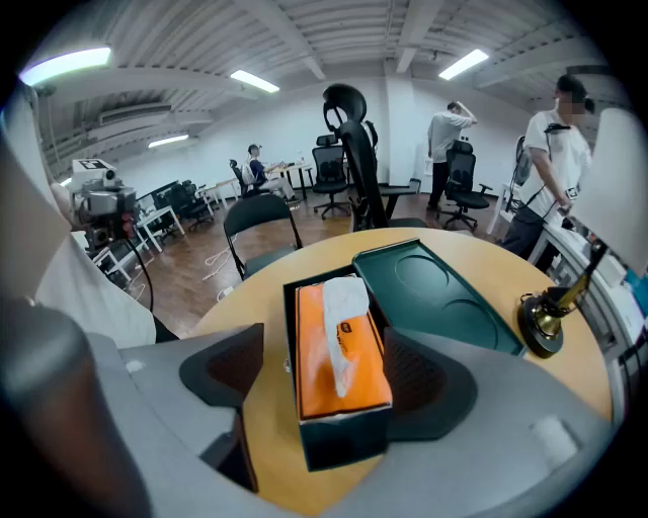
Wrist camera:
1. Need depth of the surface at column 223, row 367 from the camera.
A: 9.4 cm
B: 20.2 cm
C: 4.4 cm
C
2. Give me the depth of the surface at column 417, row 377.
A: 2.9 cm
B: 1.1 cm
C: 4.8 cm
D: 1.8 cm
C
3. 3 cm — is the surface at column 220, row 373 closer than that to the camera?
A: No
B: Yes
A
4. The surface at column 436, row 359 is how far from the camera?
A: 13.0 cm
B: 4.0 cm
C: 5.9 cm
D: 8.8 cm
B
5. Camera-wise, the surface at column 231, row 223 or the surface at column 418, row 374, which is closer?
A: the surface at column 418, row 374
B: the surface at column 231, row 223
A
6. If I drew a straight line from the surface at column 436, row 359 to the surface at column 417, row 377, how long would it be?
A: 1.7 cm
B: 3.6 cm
A
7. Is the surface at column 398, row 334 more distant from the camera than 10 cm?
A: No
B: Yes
A
